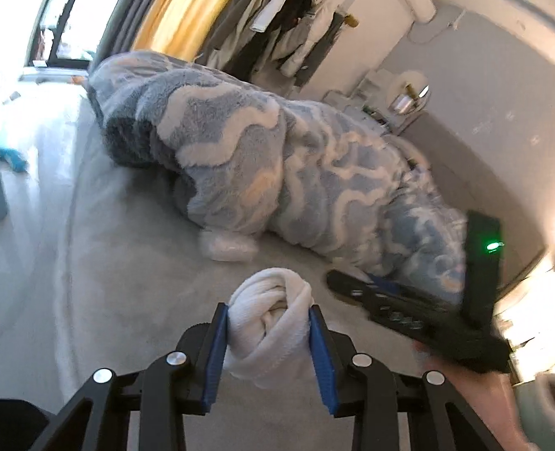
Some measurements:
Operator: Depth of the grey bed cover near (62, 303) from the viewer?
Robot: 5.8 inches.
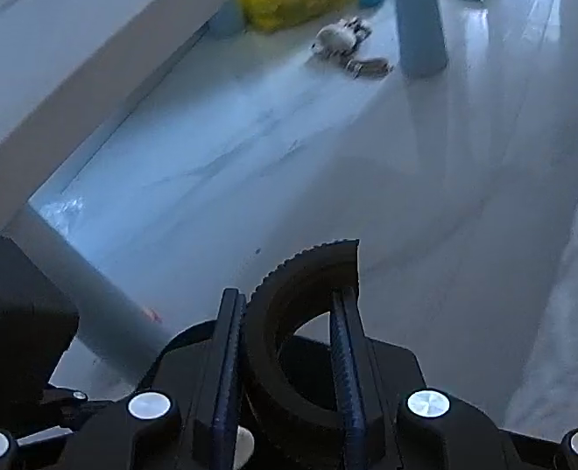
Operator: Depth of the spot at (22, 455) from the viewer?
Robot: 2.8 inches.
